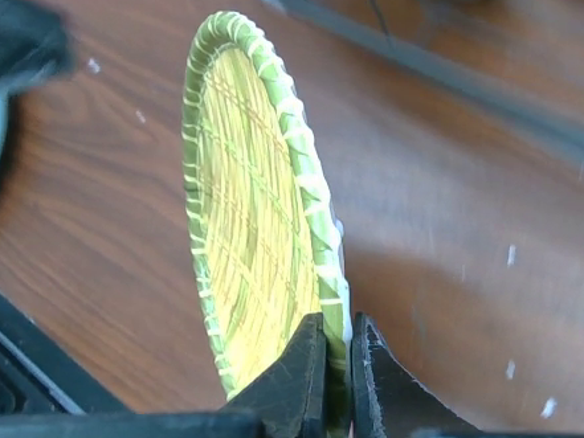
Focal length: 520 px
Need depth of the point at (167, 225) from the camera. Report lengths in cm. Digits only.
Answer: 41.3
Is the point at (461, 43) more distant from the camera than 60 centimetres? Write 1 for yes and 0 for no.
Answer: 0
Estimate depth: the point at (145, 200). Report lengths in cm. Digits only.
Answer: 43.1
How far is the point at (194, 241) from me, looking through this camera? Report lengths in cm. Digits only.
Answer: 27.8
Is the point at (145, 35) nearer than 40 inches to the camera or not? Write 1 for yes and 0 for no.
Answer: 1
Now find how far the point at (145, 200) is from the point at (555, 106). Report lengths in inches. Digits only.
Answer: 12.1
